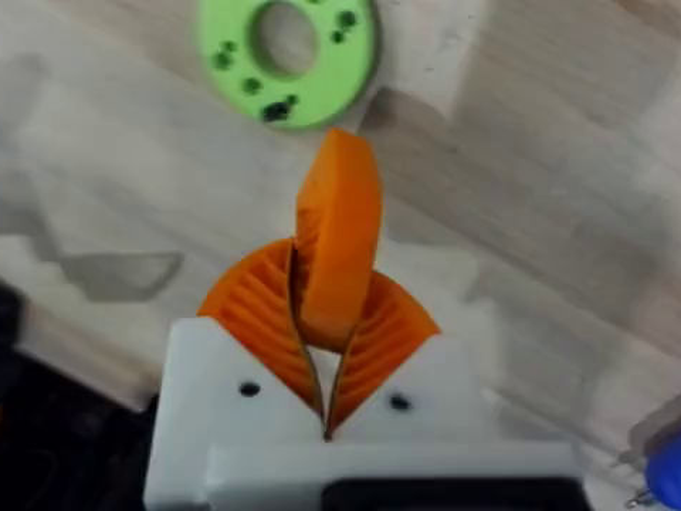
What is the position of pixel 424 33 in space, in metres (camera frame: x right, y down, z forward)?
(0.042, -0.111, 0.260)

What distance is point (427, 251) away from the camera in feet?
1.046

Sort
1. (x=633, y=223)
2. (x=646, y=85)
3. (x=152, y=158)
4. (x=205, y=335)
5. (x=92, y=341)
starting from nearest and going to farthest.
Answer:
(x=205, y=335) → (x=646, y=85) → (x=633, y=223) → (x=152, y=158) → (x=92, y=341)

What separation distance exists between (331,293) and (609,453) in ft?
0.970

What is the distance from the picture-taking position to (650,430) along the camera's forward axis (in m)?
0.347

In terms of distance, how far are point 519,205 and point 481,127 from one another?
0.165 ft

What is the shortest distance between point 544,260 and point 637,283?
5.3 cm

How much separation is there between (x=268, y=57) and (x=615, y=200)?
0.660ft

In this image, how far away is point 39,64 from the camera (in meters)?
0.306

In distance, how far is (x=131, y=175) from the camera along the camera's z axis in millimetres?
333

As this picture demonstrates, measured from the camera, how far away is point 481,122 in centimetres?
27.6

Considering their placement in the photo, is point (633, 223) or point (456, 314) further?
point (456, 314)

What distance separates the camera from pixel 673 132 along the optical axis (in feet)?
0.858

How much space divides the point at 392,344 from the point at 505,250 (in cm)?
16.8

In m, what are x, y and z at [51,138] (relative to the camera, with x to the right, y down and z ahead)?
(-0.188, -0.076, 0.331)

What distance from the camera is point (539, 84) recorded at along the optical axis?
0.262 m

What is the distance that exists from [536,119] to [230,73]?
0.527 ft

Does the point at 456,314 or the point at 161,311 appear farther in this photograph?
the point at 161,311

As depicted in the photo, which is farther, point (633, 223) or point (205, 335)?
point (633, 223)

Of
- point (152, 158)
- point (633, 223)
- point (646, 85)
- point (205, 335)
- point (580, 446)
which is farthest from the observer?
point (580, 446)

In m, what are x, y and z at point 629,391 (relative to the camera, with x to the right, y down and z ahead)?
(0.184, 0.086, 0.337)

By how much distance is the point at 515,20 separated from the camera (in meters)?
0.250

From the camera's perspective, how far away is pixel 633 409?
34.3 centimetres
